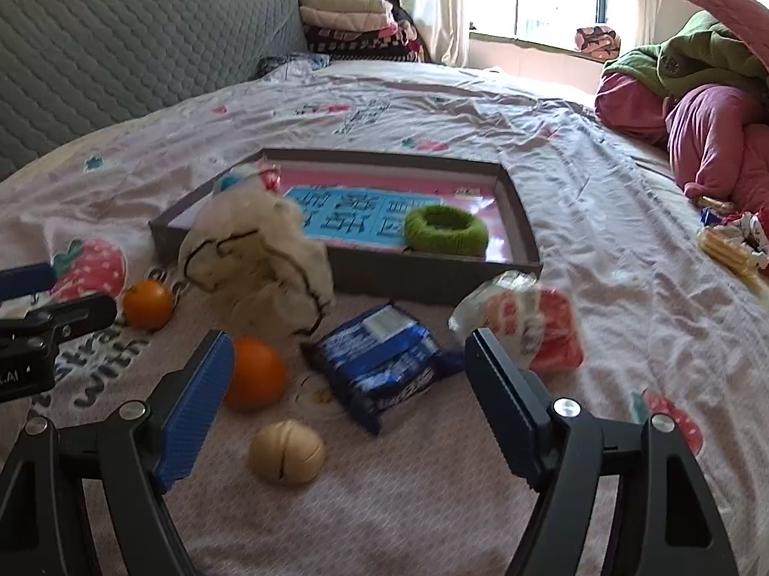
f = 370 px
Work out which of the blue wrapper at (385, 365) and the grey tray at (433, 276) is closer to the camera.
The blue wrapper.
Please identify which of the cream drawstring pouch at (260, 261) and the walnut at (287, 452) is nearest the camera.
The walnut.
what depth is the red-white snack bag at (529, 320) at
About 0.163 m.
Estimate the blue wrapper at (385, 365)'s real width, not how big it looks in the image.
About 0.060 m.
